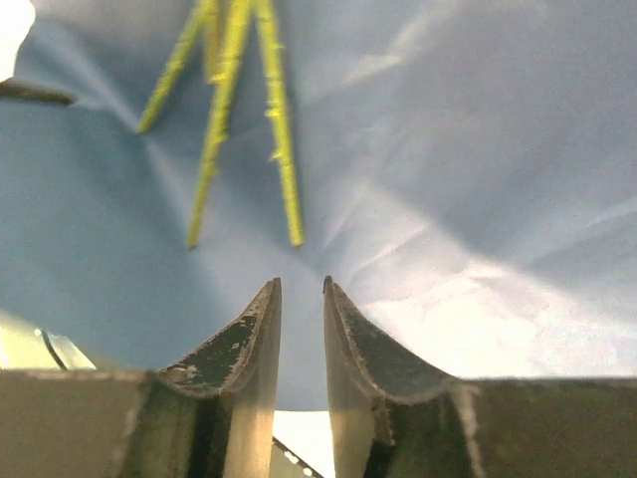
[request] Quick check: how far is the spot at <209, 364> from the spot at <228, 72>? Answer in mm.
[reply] 169
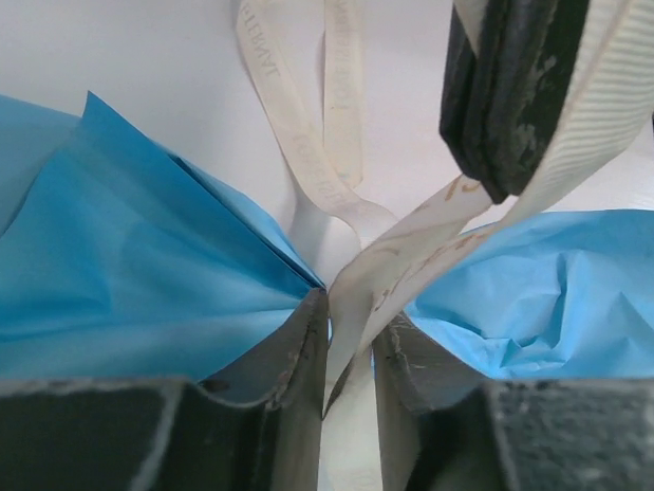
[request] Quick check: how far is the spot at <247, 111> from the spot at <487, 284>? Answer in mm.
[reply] 185
